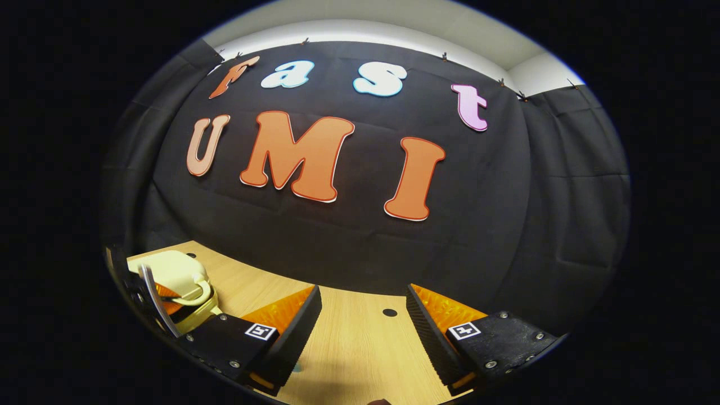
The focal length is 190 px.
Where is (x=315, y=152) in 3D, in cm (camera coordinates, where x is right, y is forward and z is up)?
(-14.9, 53.8, 19.8)

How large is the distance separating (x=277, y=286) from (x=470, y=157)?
0.904m

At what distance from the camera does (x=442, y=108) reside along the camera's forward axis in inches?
21.57

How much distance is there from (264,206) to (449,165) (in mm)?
659

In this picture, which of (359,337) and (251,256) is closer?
(359,337)

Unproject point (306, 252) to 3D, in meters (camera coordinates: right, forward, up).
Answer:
(-0.198, 0.601, -0.181)

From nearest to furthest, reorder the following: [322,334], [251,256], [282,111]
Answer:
1. [322,334]
2. [282,111]
3. [251,256]

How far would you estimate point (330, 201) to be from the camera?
1.829 feet

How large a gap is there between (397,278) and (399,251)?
0.450ft

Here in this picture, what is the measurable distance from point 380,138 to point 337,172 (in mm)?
188

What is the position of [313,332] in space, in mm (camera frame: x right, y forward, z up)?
(-138, 378, -396)

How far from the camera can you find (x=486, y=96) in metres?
0.540

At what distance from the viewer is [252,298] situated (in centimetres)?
43.8

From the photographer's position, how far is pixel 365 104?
540mm

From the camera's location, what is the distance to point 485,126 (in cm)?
55.3

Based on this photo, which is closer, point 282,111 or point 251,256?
point 282,111

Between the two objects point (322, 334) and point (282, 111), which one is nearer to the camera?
point (322, 334)

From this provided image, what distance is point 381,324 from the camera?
0.470 metres

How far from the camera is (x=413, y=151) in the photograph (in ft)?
1.815

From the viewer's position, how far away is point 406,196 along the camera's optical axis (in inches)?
22.32

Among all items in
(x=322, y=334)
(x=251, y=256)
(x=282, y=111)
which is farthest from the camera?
(x=251, y=256)

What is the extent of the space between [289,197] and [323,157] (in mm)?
185

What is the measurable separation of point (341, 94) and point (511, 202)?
0.833 metres
